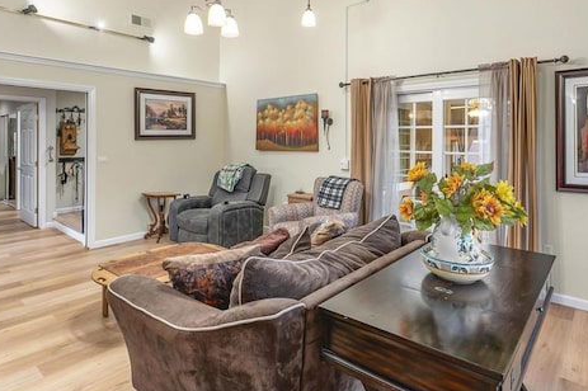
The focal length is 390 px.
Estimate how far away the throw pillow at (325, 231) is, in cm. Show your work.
Endpoints: (310, 240), (344, 223)
Actual size ~ 23.4 cm
Size in the image = sqrt((344 - 310)**2 + (240 - 223)**2) = 38 px
Distance from the camera = focal length * actual size / size in the image = 390 * 23.4 / 38 = 240.2 cm
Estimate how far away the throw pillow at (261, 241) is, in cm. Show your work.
Endpoints: (231, 249), (284, 227)
Actual size ~ 33.9 cm
Size in the image = sqrt((284 - 231)**2 + (249 - 227)**2) = 57 px
Distance from the camera = focal length * actual size / size in the image = 390 * 33.9 / 57 = 231.9 cm
